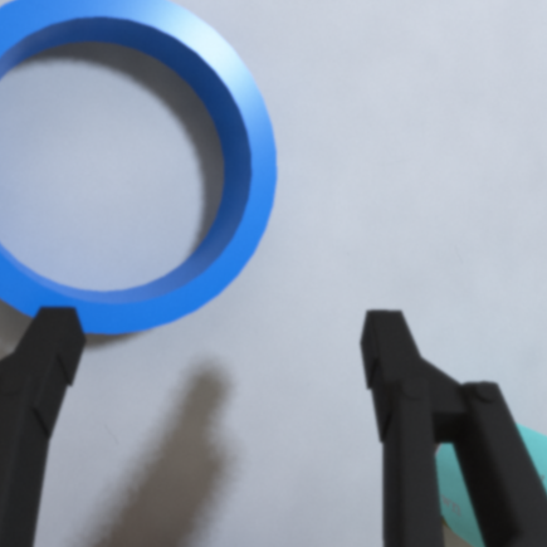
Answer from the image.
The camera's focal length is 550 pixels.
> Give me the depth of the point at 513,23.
9.0 in
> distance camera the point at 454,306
9.2 in
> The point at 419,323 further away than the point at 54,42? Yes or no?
yes
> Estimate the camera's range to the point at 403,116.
8.3 in
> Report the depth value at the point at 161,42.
6.0 in
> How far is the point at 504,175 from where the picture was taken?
9.3 in
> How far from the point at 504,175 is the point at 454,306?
2.4 in
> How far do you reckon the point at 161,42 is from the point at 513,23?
6.3 in
